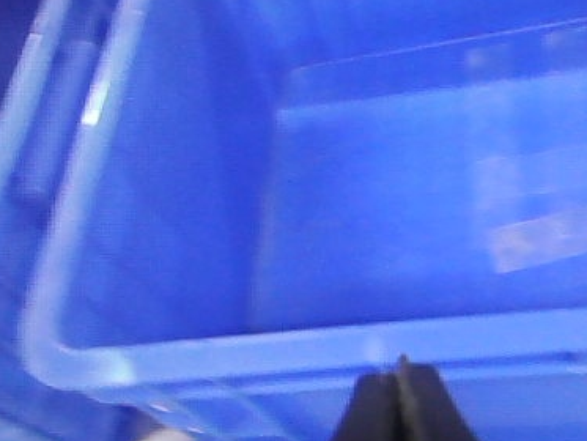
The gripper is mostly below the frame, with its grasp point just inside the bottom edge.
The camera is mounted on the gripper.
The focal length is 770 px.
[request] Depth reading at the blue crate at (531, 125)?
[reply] Approximately 490 mm.
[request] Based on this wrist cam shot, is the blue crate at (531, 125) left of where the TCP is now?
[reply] No.
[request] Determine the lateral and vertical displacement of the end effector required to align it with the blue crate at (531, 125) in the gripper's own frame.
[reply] 92 mm to the right and 46 mm down.
